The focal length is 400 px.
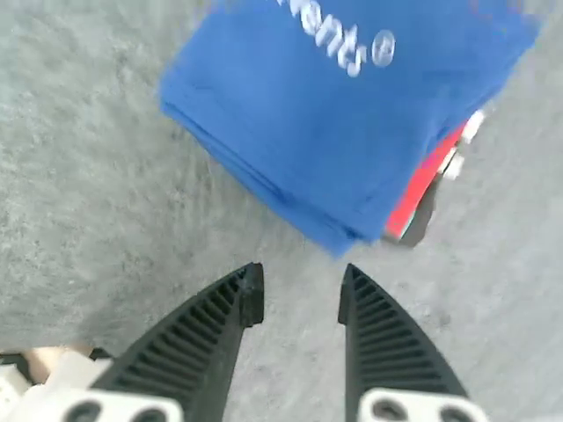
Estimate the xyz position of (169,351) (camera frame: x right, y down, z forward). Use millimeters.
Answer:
(-27, 32, 90)

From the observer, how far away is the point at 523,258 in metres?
0.35

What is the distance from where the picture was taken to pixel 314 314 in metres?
0.30

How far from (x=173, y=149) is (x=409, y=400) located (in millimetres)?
220

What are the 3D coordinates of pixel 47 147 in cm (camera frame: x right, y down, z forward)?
(-14.5, -3.8, 23.8)

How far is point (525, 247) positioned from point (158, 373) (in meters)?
0.35

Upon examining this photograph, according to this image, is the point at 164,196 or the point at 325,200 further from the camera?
the point at 164,196

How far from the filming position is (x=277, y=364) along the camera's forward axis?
0.30m

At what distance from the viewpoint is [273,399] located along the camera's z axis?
0.30 m

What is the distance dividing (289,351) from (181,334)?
0.712ft

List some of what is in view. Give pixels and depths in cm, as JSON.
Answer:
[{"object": "blue shirt", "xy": [352, 115], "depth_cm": 22.1}, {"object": "red shirt", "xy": [412, 195], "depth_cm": 25.5}]

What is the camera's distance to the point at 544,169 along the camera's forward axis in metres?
0.34

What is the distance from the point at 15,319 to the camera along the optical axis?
0.808ft

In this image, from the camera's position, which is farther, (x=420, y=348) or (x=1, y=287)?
(x=1, y=287)

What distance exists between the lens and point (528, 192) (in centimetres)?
33.6

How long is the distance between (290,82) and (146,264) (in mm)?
150

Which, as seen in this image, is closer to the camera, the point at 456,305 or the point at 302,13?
the point at 302,13

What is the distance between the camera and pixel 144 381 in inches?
3.21
